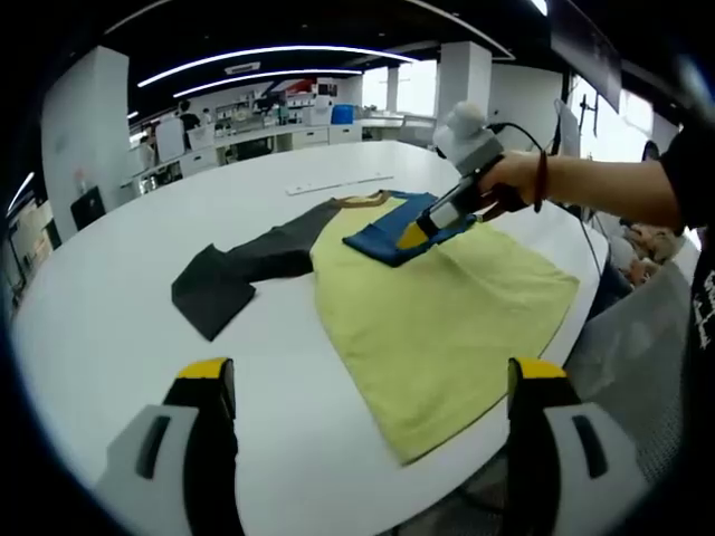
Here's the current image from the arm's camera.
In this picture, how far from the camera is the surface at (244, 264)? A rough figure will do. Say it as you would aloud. Two hundred eighty-nine millimetres
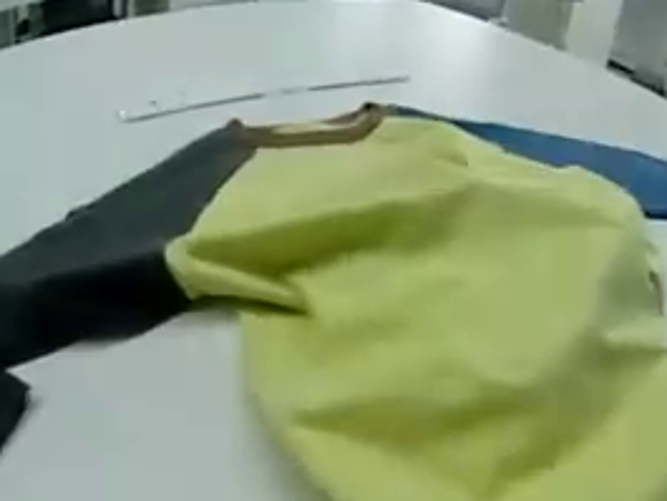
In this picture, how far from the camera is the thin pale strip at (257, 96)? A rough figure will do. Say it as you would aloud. Four hundred ninety-four millimetres
